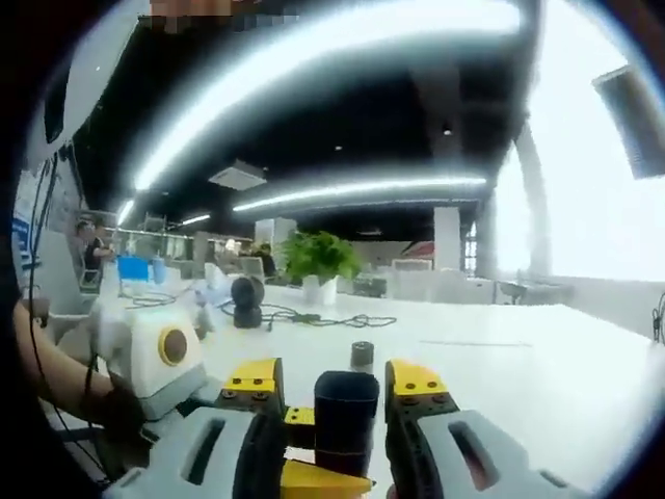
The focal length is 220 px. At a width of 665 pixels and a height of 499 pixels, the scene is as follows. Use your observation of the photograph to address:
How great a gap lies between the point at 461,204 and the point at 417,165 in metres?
1.942

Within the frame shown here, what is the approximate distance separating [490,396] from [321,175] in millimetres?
3884

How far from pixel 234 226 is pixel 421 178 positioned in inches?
163.78

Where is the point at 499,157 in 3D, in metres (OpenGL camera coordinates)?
(2.454, 1.557, -2.556)

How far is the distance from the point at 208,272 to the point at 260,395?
31.51 inches

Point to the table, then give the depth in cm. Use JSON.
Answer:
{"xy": [500, 374], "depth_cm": 26.2}

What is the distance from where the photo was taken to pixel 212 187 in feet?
12.479

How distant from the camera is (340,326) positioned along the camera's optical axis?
595 mm

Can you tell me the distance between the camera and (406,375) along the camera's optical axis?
84 mm

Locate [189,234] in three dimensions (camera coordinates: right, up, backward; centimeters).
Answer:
(-377.0, 54.0, -443.0)

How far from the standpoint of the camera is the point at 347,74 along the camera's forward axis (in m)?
1.569

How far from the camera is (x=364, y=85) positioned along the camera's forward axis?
67.51 inches

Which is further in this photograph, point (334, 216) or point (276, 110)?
point (334, 216)

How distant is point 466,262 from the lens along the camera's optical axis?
4.665 metres

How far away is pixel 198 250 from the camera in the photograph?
447.2 centimetres

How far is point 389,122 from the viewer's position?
2.280 m

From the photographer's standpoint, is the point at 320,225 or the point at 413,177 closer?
the point at 413,177

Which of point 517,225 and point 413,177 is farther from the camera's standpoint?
point 413,177
